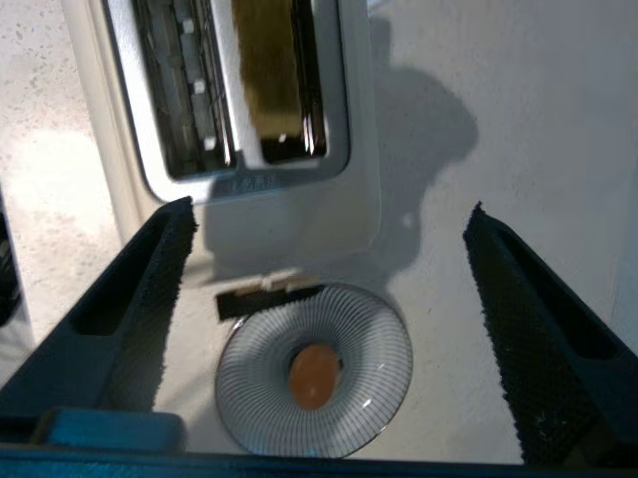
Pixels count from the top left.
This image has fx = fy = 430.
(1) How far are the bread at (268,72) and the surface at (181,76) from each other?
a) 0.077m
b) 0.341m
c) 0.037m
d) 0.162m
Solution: c
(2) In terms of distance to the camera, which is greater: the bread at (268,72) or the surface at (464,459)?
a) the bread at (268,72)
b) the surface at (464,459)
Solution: b
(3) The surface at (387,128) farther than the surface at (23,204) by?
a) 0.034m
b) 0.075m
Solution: b
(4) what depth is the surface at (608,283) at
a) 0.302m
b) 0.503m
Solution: b
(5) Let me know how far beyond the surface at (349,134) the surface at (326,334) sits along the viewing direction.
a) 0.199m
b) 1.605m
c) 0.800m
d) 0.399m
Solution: a
